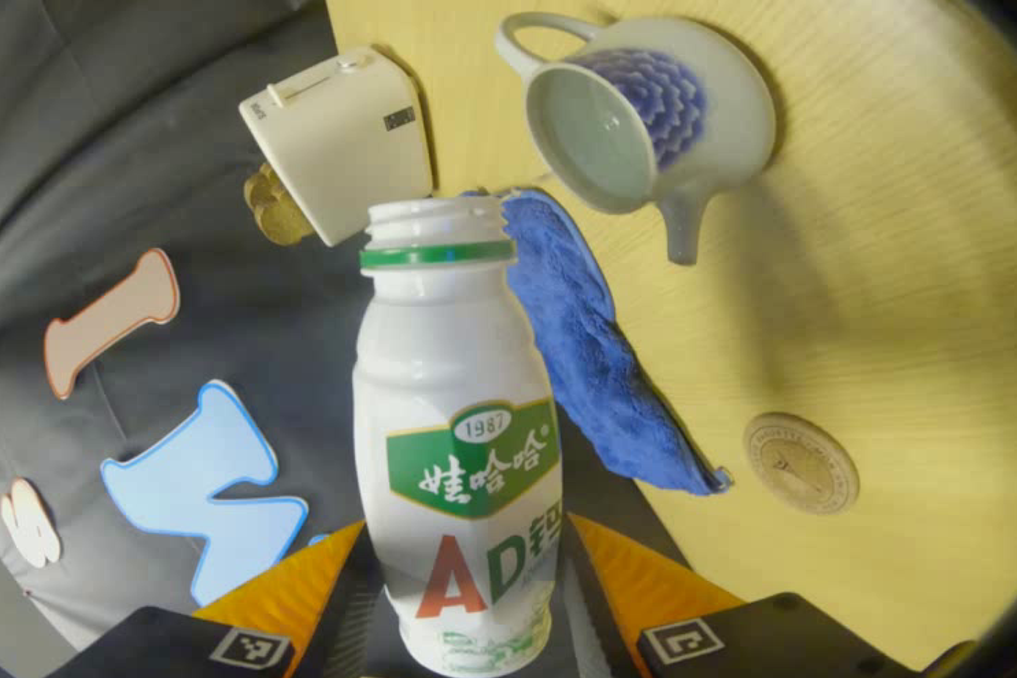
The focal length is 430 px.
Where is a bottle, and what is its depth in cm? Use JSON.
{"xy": [451, 388], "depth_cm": 8.9}
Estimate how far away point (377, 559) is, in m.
0.114
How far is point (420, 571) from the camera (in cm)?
9.9
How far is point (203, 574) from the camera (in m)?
0.416
